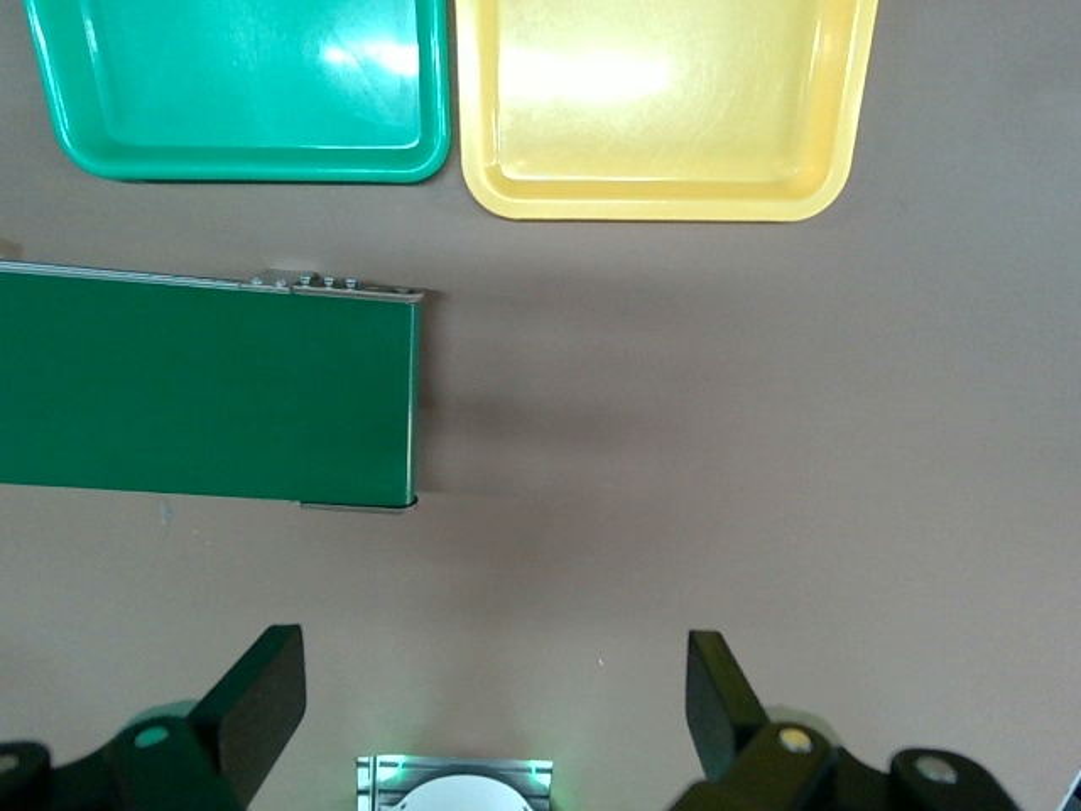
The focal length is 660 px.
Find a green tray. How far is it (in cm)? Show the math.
Location: (239, 87)
Opposite edges: (44, 92), (448, 92)
Span in pixels = 448 − 44 = 404 px
Real span ≈ 25.3 cm
Distance from the camera = focal length × real span ÷ span in pixels = 660 × 25.3 ÷ 404 = 41.3 cm
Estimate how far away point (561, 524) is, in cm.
56.3
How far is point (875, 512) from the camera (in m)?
0.572
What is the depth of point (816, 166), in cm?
45.3
